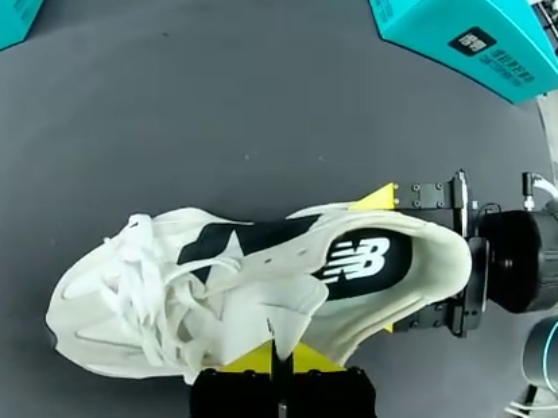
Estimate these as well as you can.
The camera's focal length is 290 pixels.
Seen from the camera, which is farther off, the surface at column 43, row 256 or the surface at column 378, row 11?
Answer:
surface at column 378, row 11
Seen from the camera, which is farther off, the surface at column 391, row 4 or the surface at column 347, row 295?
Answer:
surface at column 391, row 4
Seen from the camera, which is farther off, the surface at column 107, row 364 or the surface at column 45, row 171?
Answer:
surface at column 45, row 171
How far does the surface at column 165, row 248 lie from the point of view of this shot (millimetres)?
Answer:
157
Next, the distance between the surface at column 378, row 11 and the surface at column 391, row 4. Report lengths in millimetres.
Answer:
28
